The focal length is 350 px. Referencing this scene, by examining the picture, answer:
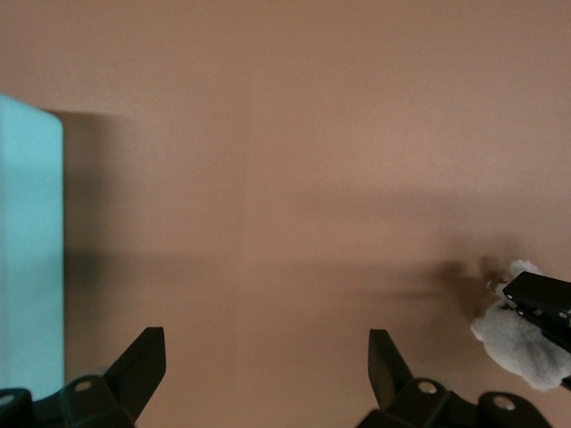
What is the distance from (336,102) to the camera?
33.2 cm

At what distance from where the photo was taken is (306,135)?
33.5cm

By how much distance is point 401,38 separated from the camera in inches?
12.92

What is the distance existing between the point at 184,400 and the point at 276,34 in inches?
14.99

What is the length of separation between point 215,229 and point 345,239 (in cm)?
13.1

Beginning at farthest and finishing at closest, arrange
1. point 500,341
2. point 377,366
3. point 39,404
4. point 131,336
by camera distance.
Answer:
point 131,336 > point 500,341 > point 377,366 > point 39,404

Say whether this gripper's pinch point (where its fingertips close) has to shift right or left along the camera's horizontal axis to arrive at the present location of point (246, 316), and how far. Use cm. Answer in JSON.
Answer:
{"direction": "left", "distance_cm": 3.3}

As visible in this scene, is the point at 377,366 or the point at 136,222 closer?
the point at 377,366

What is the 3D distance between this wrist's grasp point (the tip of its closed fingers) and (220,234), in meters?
0.19

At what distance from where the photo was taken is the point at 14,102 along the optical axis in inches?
9.64

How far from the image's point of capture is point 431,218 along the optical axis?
0.35 metres

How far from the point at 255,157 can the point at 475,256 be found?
252 mm

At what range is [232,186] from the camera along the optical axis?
0.34m

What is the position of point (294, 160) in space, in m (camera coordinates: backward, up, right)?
(-0.337, 0.056, 0.006)

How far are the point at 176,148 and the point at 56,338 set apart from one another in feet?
0.69

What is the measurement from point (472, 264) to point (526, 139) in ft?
0.46

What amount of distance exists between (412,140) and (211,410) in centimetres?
35.2

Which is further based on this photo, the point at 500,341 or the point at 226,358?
the point at 226,358

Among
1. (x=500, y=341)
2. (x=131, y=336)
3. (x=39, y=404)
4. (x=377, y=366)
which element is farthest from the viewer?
(x=131, y=336)

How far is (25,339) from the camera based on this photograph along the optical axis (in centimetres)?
27.3

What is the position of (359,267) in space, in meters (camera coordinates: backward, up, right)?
(-0.357, -0.052, 0.074)

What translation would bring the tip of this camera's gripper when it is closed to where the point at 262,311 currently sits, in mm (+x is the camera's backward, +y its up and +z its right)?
(-192, -35, -16)

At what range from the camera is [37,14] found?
0.30 meters

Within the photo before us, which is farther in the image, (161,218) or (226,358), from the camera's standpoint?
(226,358)

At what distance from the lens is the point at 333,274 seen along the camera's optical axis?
0.36 meters

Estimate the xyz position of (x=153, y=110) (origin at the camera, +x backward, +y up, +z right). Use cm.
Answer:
(-32.1, 10.1, -12.5)

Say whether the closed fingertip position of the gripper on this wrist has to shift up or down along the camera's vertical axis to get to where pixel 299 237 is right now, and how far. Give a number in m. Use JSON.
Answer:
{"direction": "up", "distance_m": 0.042}
